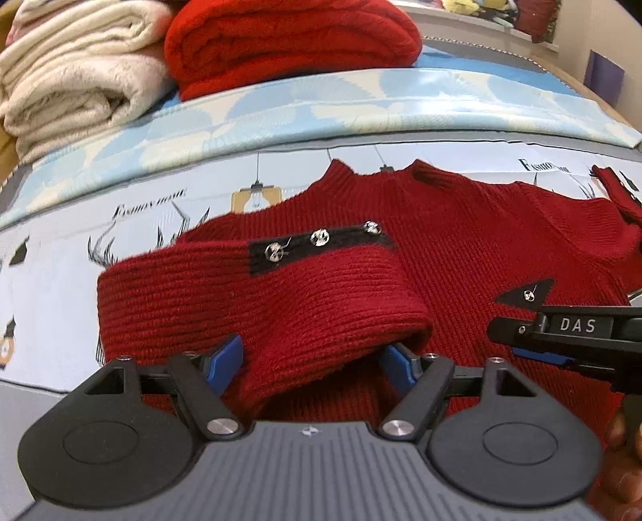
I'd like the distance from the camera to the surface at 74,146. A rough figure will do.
52 centimetres
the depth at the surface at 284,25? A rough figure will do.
45 centimetres
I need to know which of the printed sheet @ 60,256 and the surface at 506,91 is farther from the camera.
the surface at 506,91
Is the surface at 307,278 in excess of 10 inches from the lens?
no
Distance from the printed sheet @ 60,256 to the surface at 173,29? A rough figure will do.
48 centimetres
